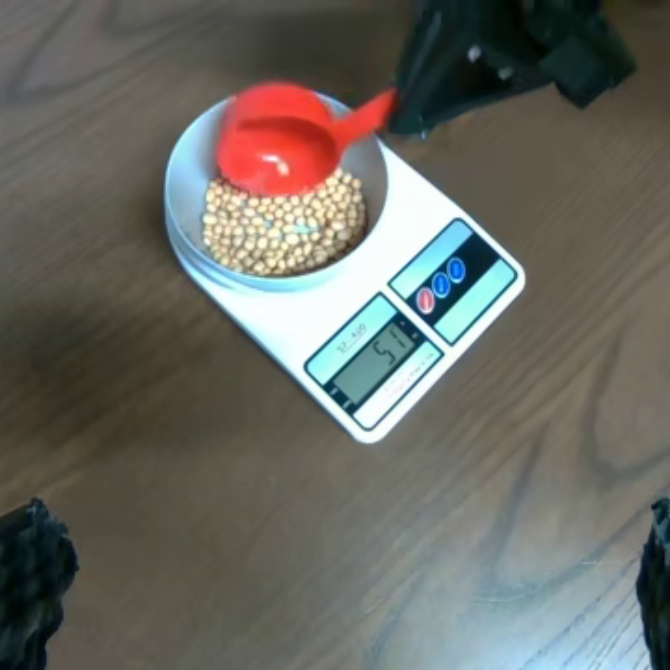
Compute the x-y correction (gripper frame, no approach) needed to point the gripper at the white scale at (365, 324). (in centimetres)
To center the white scale at (365, 324) on the tool axis, the gripper moves 0.3 centimetres right and 8.3 centimetres down.
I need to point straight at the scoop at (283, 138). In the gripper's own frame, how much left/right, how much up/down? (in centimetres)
In the gripper's frame, pointing the fingers straight at the scoop at (283, 138) calls for a shift of 3.9 centimetres left and 2.6 centimetres up.
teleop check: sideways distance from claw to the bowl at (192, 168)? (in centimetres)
It comes to 9.6 centimetres left.
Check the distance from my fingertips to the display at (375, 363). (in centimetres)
The fingertips are 26.5 centimetres from the display at (375, 363).
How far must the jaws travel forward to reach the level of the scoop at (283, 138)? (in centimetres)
25.0 centimetres.
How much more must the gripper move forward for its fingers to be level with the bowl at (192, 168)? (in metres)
Looks like 0.278 metres.
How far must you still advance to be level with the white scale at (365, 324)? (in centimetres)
Estimated 25.9 centimetres.
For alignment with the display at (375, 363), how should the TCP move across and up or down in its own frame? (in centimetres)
To line the gripper up with the display at (375, 363) in its own frame, it should move 0.8 centimetres right and 10.1 centimetres down.
